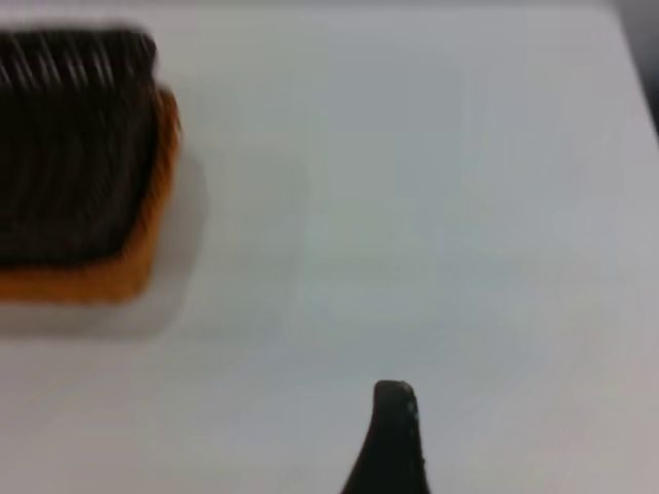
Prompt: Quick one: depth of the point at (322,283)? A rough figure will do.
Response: 21 inches

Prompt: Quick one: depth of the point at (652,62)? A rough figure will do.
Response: 32 inches

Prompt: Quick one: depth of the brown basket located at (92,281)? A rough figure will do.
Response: 19 inches

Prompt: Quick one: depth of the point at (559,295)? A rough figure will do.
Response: 21 inches

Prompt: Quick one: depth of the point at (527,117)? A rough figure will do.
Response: 25 inches

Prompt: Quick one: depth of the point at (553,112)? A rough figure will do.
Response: 25 inches

